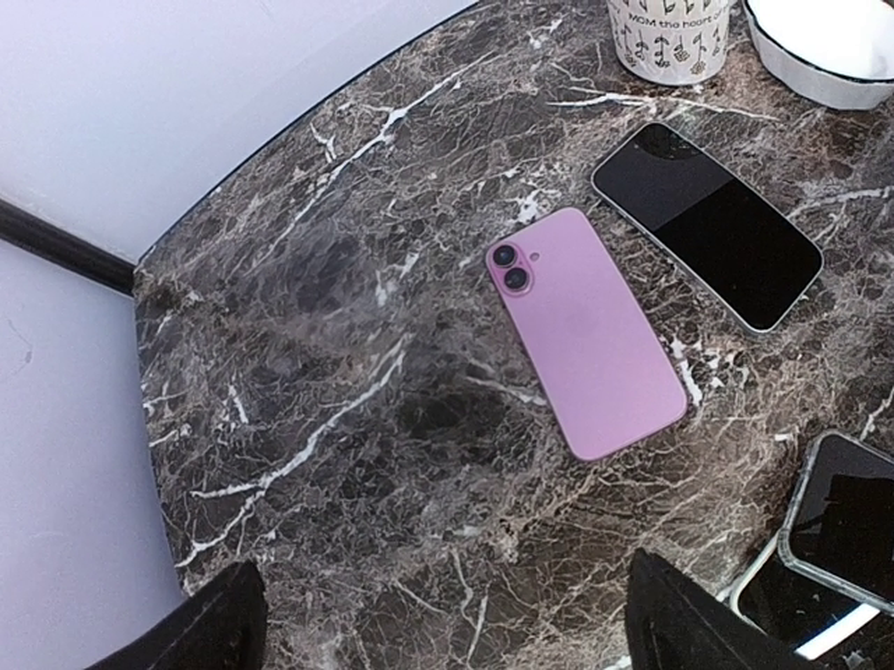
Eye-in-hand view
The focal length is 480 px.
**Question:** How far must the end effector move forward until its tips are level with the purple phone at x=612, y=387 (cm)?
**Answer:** about 15.2 centimeters

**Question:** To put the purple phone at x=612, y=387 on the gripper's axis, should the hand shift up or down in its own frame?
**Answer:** down

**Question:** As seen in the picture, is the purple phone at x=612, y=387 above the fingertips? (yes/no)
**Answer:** yes

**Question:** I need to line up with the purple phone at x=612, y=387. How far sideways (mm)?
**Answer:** right 92 millimeters

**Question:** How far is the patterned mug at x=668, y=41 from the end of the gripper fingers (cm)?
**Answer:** about 32.3 centimeters

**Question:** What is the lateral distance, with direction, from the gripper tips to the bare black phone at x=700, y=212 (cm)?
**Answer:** right 15.3 centimeters

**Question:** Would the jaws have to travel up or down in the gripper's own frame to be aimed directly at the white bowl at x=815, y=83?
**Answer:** up

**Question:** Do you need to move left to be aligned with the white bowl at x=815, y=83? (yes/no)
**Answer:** no

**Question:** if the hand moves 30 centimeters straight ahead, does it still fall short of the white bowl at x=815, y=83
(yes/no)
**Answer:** no

